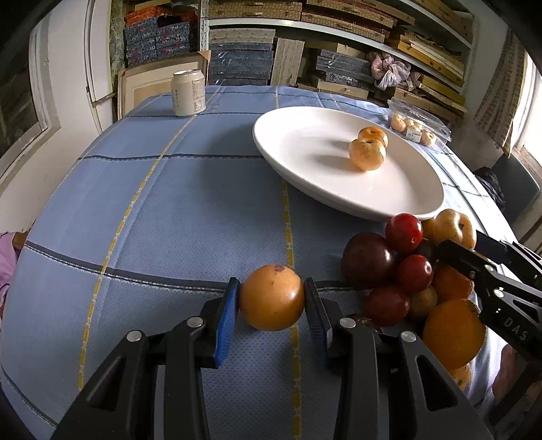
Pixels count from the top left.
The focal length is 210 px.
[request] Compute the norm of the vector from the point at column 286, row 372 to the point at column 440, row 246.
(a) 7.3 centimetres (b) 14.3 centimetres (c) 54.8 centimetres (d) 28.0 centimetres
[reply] b
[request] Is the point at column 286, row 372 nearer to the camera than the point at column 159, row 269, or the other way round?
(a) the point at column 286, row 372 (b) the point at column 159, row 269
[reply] a
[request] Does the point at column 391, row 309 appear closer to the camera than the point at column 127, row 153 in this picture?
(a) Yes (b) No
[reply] a
